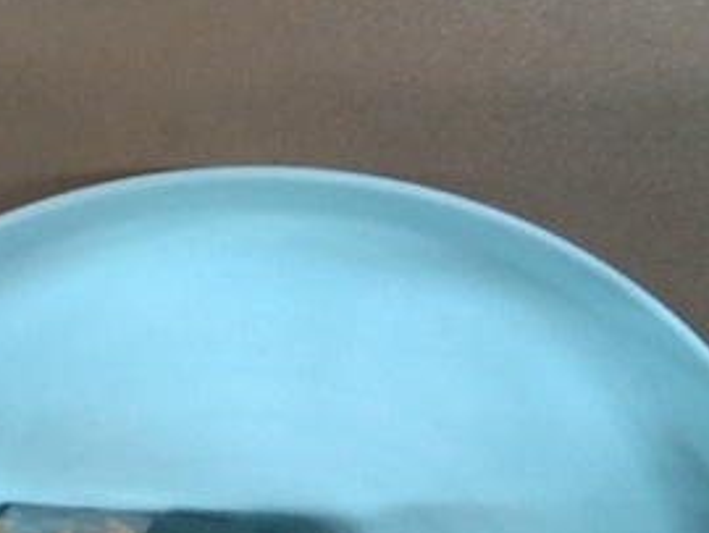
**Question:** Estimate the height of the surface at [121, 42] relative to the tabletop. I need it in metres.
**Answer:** ~0.000 meters

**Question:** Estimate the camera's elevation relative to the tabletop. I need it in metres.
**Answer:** ~0.153 meters

